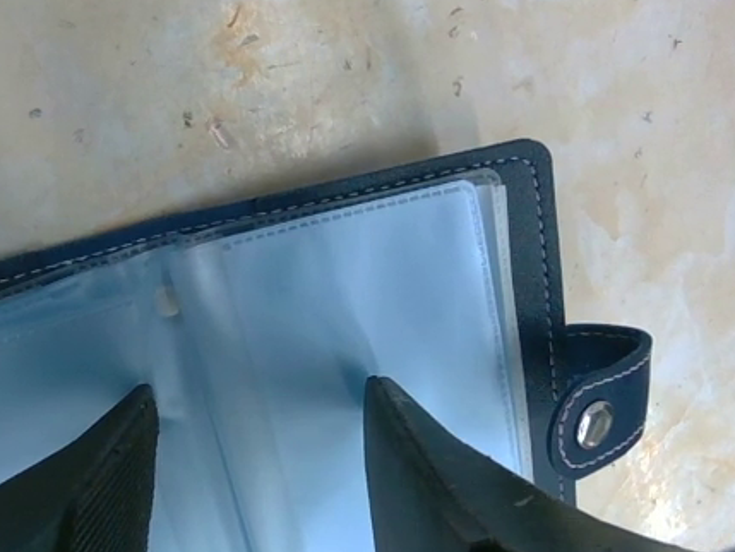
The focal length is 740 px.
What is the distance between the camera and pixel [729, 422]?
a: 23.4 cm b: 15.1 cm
a

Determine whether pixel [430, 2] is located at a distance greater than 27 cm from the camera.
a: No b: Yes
a

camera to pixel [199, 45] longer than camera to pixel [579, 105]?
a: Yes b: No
b

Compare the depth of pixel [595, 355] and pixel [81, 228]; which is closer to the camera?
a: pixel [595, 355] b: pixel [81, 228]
b

